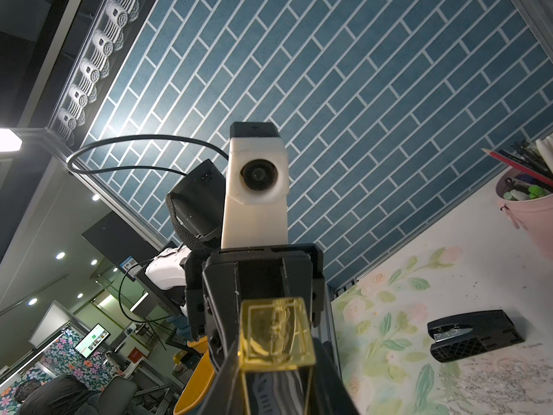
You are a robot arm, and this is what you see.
The distance between the camera and the spot at pixel (x=170, y=36) comes out to 565 mm.
The spot at pixel (x=219, y=387) sits 67 mm from the camera.
Ranking the spot at pixel (x=469, y=15) and the spot at pixel (x=483, y=281) by depth, the farther comes out as the spot at pixel (x=469, y=15).
